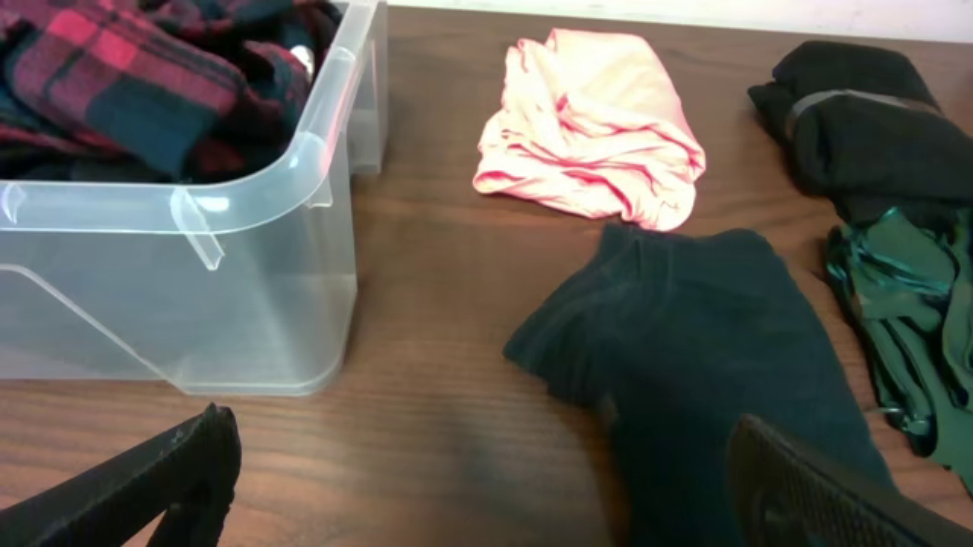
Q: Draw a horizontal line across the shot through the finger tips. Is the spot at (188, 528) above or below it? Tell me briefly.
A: In the shot, the spot at (188, 528) is below the finger tips.
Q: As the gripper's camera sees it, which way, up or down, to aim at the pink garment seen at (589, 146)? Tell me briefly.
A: Up, in the image.
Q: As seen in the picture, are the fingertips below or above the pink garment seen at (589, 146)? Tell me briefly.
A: In the picture, the fingertips are below the pink garment seen at (589, 146).
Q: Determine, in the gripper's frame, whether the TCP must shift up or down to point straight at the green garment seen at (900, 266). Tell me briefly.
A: Shift down.
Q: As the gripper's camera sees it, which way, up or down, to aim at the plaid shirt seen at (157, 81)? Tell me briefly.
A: Up, in the image.
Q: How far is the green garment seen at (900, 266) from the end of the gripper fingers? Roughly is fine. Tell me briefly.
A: 270 mm, roughly.
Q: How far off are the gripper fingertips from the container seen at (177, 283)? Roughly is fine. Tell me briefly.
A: It's 119 mm.
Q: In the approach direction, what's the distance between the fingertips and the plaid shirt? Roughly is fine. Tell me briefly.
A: Roughly 126 mm.
